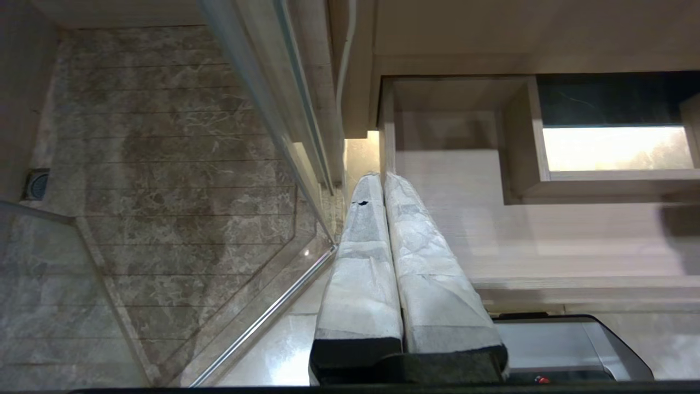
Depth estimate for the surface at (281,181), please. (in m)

about 0.909 m

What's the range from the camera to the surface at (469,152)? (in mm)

about 682 mm

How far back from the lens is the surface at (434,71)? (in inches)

about 21.4 in

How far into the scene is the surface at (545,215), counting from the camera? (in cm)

about 65.9 cm

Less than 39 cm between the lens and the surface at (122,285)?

no

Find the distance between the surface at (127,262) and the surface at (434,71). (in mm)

about 813 mm

